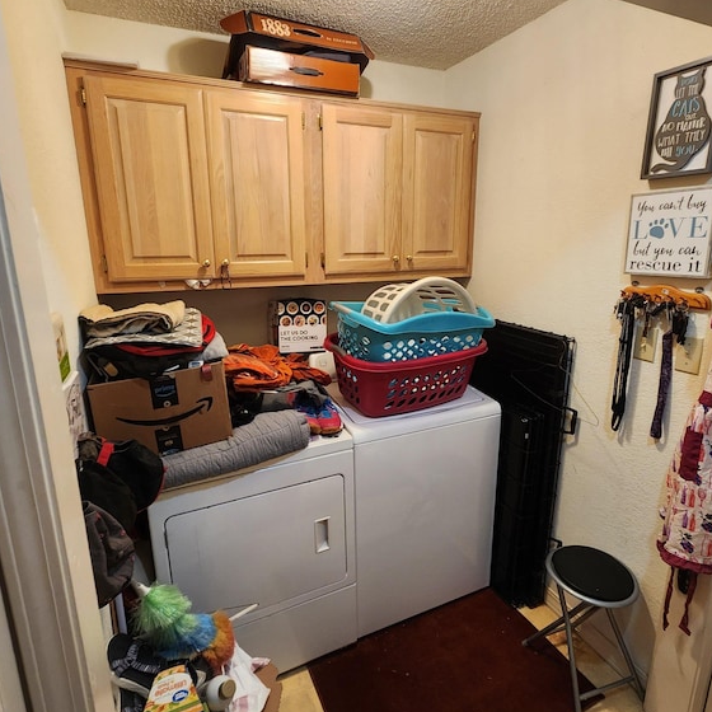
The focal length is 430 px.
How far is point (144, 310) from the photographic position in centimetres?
132

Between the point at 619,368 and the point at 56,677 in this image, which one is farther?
the point at 619,368

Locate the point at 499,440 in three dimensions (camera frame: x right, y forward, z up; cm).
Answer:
(61, 183, -36)

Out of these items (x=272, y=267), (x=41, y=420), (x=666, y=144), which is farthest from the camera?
(x=272, y=267)

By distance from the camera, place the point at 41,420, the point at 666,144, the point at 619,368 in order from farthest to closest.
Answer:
the point at 619,368 > the point at 666,144 > the point at 41,420

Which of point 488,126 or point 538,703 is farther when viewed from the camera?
point 488,126

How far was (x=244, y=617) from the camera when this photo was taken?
1.49 m

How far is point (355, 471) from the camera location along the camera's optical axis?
1.55 meters

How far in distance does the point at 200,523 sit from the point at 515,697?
1268mm

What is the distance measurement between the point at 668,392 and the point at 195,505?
1.53m

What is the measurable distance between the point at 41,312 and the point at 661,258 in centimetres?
156

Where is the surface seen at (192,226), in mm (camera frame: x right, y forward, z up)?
(-627, 1634, 498)

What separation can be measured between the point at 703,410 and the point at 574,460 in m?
0.69

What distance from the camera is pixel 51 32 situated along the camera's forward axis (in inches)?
50.1

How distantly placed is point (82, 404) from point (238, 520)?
59cm

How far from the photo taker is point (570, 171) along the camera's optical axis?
158 cm

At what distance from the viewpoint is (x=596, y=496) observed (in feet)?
5.47

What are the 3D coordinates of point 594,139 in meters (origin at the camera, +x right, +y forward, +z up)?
(0.85, 1.48, 0.77)

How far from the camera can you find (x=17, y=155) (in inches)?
19.2

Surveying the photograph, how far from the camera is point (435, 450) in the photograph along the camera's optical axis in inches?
65.9

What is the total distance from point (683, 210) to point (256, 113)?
58.5 inches

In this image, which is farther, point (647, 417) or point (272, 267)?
point (272, 267)

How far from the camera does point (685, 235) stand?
1.24 meters
